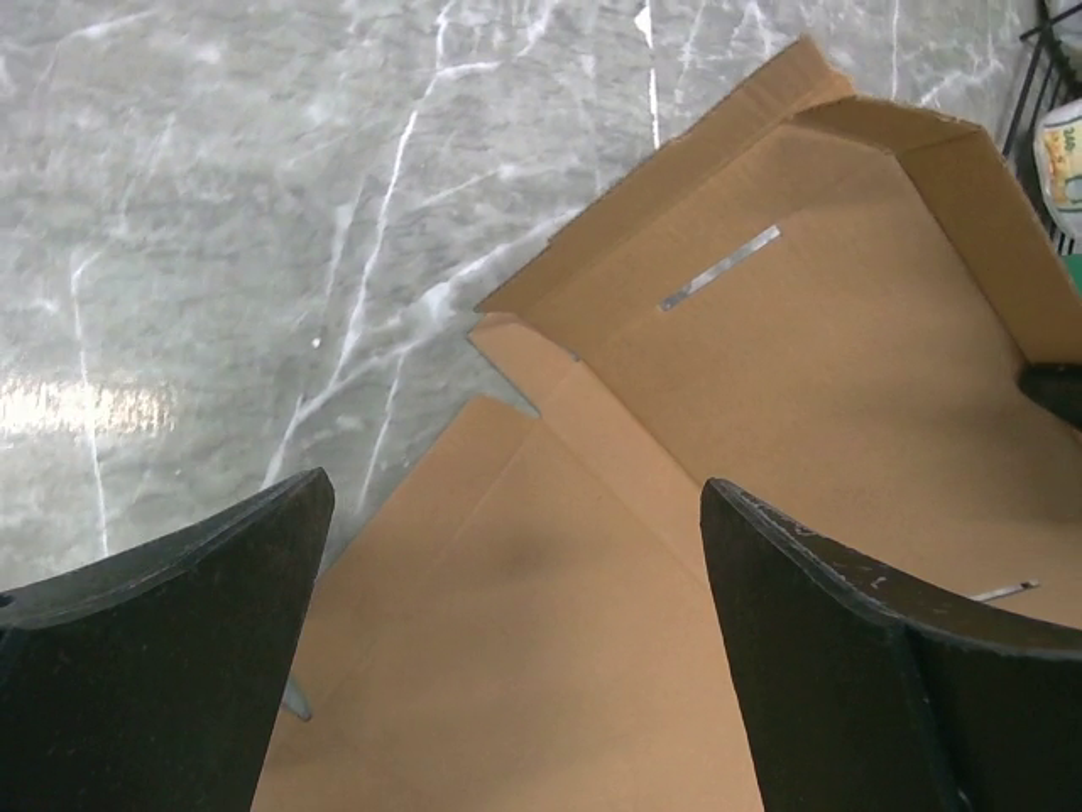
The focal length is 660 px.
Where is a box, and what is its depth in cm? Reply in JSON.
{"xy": [798, 312], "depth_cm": 23.7}
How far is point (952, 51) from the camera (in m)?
0.472
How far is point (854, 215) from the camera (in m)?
0.212
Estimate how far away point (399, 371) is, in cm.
23.6
